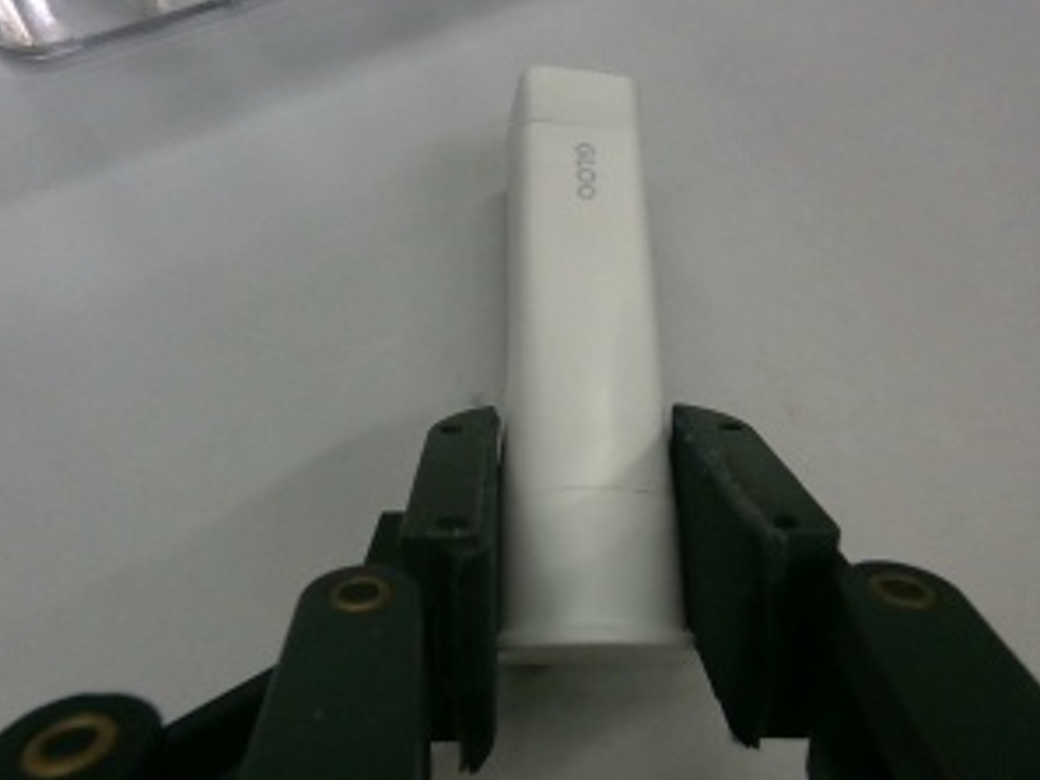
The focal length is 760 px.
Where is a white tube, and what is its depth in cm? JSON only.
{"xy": [586, 372], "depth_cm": 8.8}
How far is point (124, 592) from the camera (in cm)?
10.5
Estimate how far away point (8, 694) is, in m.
0.098
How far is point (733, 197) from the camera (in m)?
0.152
